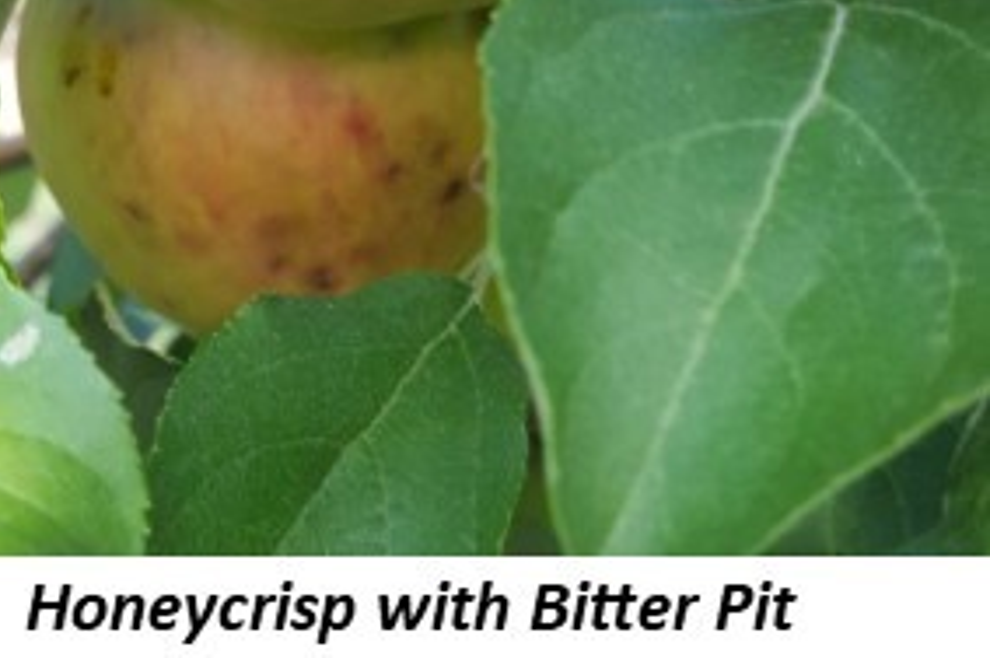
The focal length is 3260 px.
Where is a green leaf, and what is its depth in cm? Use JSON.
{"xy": [344, 428], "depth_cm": 35.9}
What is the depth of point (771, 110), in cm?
31.2
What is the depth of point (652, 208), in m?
0.297
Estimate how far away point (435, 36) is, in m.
0.382
